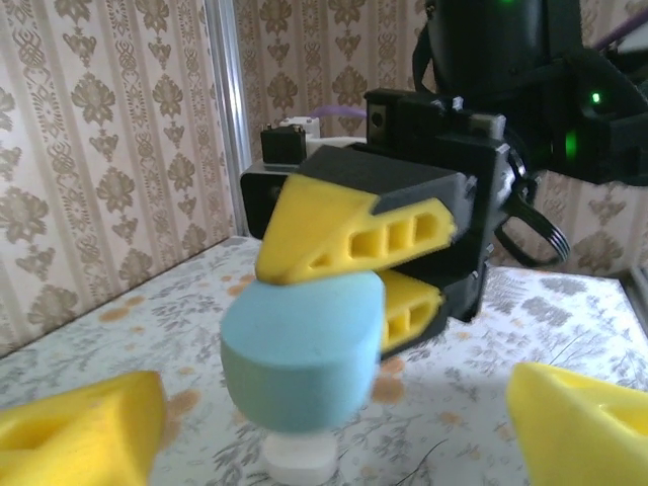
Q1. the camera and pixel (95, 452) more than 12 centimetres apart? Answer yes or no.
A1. No.

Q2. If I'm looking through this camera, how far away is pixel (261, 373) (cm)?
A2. Its depth is about 8.8 centimetres.

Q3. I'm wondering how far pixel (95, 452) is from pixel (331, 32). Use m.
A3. ~0.748 metres

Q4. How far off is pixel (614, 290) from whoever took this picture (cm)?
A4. About 55.5 centimetres.

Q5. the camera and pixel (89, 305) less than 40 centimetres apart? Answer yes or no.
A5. No.

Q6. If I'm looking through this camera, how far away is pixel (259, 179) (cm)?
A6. Roughly 20.4 centimetres.

